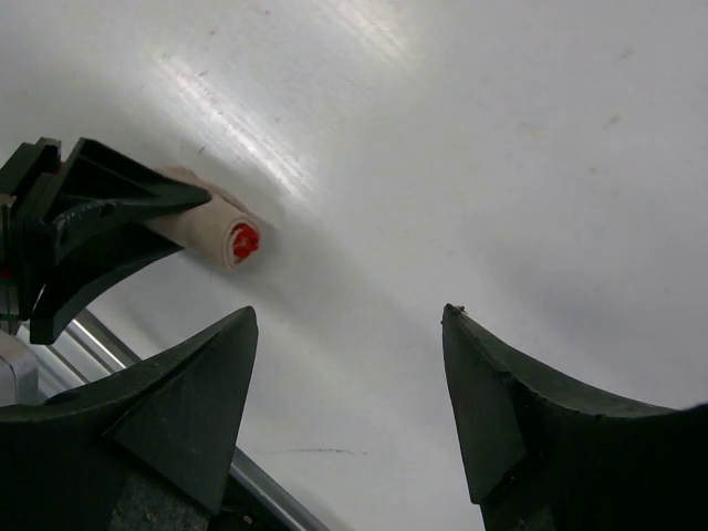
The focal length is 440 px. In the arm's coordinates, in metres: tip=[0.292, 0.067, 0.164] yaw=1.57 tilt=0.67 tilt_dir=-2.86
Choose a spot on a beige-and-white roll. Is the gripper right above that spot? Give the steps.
Beige-and-white roll: pixel (219, 231)
Where the gripper would land: (406, 238)
Error right in the image ≈ -0.113 m
Error up in the image ≈ 0.008 m
Image right, in the arm's axes = (cos(yaw), sin(yaw)) = (cos(1.57), sin(1.57)) = (0.001, 1.000)
Image up, in the arm's axes = (-sin(yaw), cos(yaw)) = (-1.000, 0.001)
Move = error right * image right + error up * image up = -0.113 * (0.001, 1.000) + 0.008 * (-1.000, 0.001) = (-0.008, -0.113) m
New position = tip + move = (0.292, 0.067) + (-0.008, -0.113) = (0.284, -0.046) m
Length of the move = sqrt((-0.008)^2 + (-0.113)^2) = 0.113 m
Lined up (within 0.02 m)? 0.113 >= 0.02, so no
